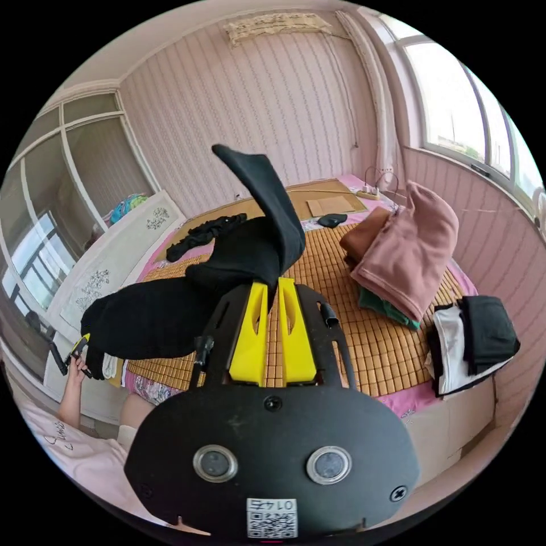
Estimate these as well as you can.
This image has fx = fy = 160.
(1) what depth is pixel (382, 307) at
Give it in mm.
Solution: Looks like 365 millimeters.
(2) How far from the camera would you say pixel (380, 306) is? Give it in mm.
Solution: Depth: 369 millimeters.
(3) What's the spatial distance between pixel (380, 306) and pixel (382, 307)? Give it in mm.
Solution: It's about 6 millimeters.
